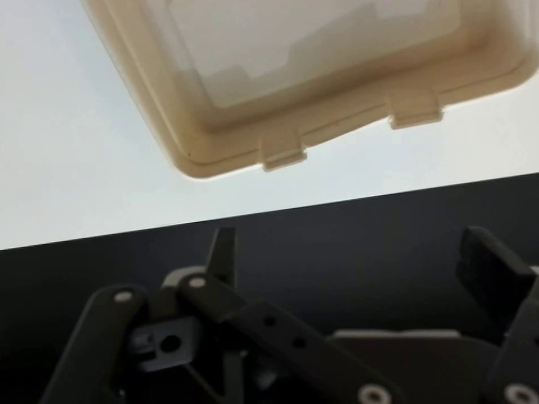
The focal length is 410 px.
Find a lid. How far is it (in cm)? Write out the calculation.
Pixel: (310, 44)
Edge pixels: (127, 89), (510, 89)
Span in the image = 510 − 127 = 383 px
Actual span ≈ 21.9 cm
Distance = focal length × actual span ÷ span in the image = 410 × 21.9 ÷ 383 = 23.4 cm
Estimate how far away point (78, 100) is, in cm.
29.1
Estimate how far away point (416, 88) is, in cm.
25.3
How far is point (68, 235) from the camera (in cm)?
35.6
